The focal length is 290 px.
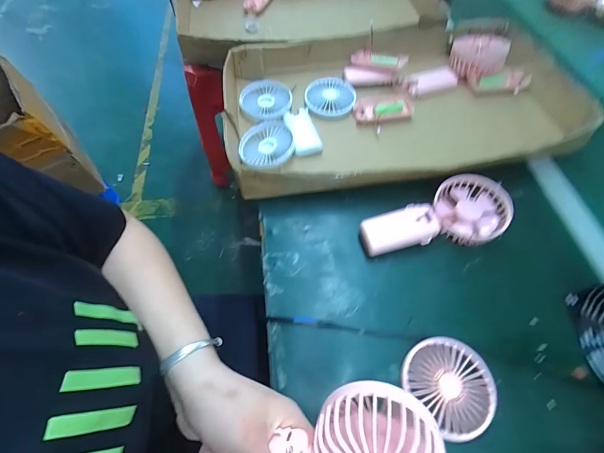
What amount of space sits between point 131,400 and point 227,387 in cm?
6.6

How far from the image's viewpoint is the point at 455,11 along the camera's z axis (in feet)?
2.82

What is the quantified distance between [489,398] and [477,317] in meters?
0.09

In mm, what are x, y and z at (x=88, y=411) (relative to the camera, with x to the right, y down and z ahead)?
(-136, 118, 187)

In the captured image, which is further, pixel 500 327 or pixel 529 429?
pixel 500 327

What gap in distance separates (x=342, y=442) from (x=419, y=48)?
0.65 m

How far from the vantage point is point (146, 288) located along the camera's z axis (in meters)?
0.28

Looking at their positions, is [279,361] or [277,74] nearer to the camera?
[279,361]

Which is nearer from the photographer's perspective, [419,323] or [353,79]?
[419,323]

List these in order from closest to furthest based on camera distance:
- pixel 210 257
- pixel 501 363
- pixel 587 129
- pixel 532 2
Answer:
pixel 501 363 < pixel 587 129 < pixel 532 2 < pixel 210 257

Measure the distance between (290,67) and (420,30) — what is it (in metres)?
0.26

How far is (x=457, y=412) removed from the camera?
0.931 feet

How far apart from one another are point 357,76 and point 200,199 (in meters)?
0.95

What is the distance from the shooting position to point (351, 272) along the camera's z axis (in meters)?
0.37

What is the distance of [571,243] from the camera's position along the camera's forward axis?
38.9 cm

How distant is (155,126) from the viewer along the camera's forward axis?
1.50 meters

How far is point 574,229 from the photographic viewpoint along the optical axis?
0.41 m

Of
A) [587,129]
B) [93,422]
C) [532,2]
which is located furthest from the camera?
[532,2]

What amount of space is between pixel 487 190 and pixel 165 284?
409 millimetres

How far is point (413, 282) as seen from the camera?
0.37m

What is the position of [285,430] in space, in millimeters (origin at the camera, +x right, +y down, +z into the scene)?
(-13, 158, 226)

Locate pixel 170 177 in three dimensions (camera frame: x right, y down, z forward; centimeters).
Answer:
(-59.4, -22.2, 132.3)

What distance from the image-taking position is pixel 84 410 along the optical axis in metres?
0.18
